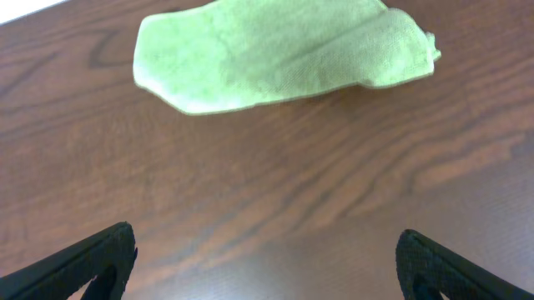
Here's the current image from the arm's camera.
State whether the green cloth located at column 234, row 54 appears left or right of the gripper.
left

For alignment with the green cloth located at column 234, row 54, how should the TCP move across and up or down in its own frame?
left 0.034 m, up 0.042 m

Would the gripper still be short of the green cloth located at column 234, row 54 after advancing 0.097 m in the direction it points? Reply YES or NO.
YES

